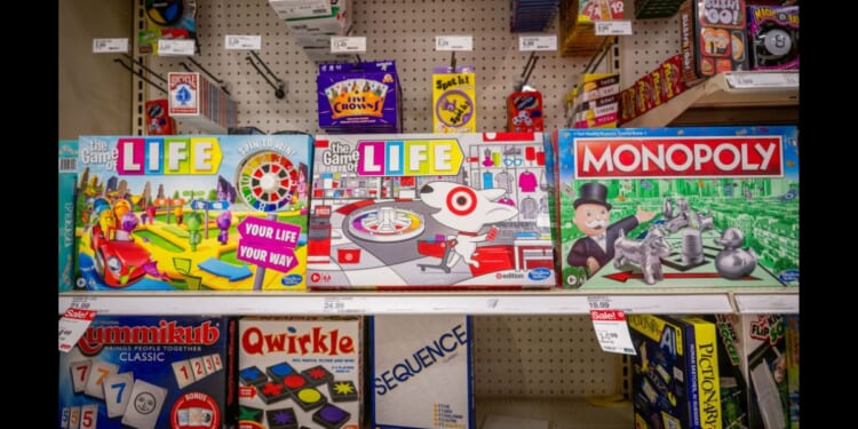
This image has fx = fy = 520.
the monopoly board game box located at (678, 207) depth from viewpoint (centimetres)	87.0
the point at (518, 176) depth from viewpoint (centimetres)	89.9
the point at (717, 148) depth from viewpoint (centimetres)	87.4
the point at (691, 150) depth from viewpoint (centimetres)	87.7
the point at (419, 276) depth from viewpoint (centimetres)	84.3
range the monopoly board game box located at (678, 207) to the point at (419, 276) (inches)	17.8
